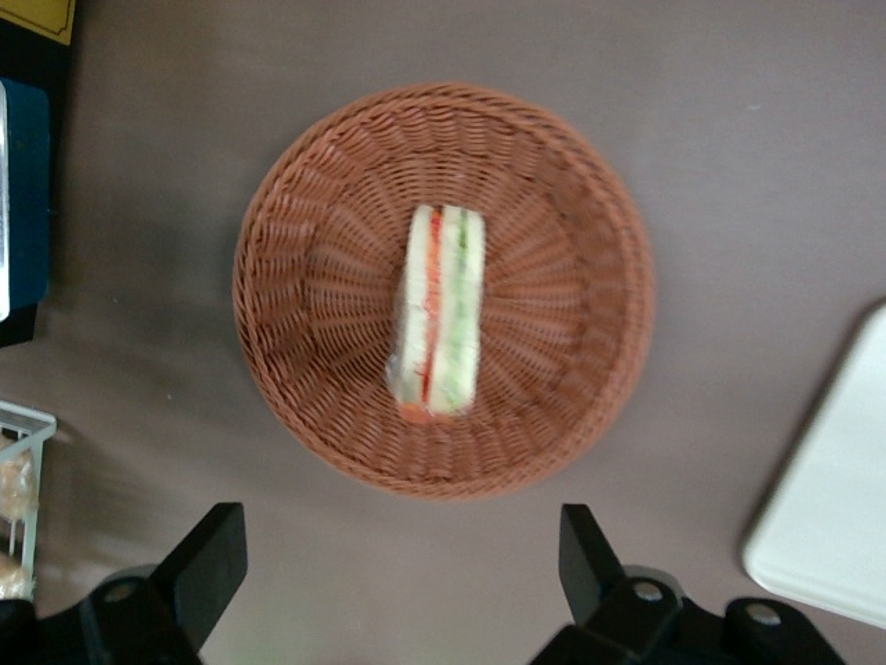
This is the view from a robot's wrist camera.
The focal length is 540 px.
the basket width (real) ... 29.5 cm
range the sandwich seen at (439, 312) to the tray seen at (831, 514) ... 37.0 cm
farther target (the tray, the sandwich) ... The tray
